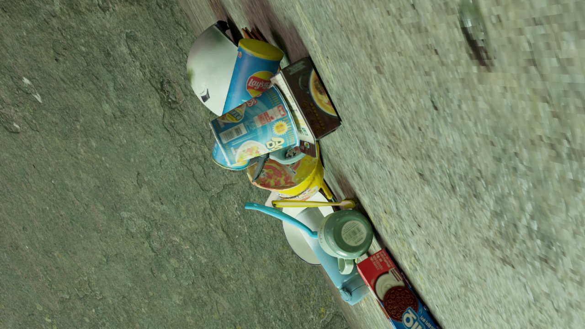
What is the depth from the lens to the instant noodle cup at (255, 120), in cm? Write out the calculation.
Edge pixels: (218, 145), (291, 113)
Real size across the view: about 11.7 cm
Size in pixels = sqrt((291 - 218)^2 + (145 - 113)^2) = 80 px
Focal length: about 420 px
Depth = focal length * real size / size in pixels = 420 * 11.7 / 80 = 61.4 cm
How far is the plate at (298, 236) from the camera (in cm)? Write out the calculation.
Edge pixels: (318, 192), (318, 265)
Real size across the view: about 17.4 cm
Size in pixels = 265 - 192 = 73 px
Depth = focal length * real size / size in pixels = 420 * 17.4 / 73 = 100.1 cm
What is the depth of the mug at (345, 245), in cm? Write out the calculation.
Edge pixels: (329, 214), (361, 255)
Real size across the view: about 9.2 cm
Size in pixels = sqrt((361 - 329)^2 + (255 - 214)^2) = 52 px
Depth = focal length * real size / size in pixels = 420 * 9.2 / 52 = 74.3 cm
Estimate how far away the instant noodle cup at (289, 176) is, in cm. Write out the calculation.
Edge pixels: (247, 176), (323, 173)
Real size across the view: about 14.8 cm
Size in pixels = sqrt((323 - 247)^2 + (176 - 173)^2) = 76 px
Depth = focal length * real size / size in pixels = 420 * 14.8 / 76 = 81.8 cm
